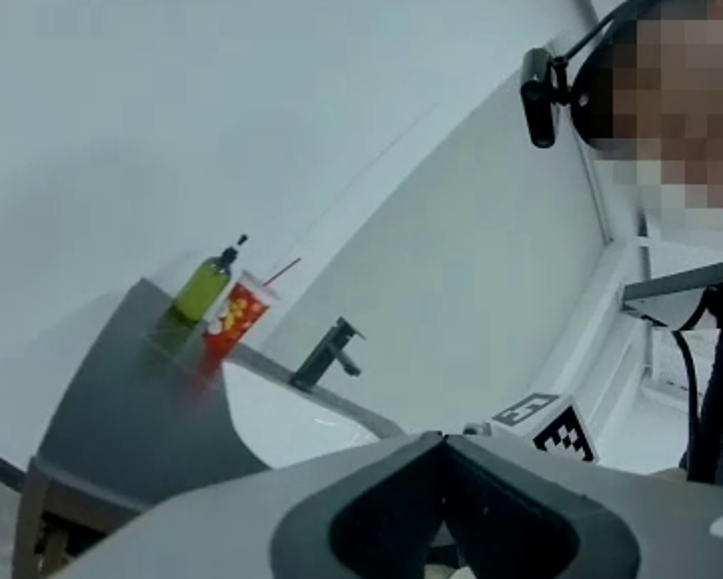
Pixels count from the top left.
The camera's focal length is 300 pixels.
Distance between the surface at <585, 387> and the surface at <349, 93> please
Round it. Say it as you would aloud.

two hundred ninety-four centimetres

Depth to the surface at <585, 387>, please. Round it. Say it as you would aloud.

two hundred twenty-two centimetres

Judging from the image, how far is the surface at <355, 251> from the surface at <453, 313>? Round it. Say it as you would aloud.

fifty-four centimetres

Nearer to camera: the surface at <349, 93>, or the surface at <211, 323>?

the surface at <211, 323>

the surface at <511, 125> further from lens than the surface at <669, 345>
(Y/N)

N

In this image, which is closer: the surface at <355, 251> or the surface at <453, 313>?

the surface at <355, 251>

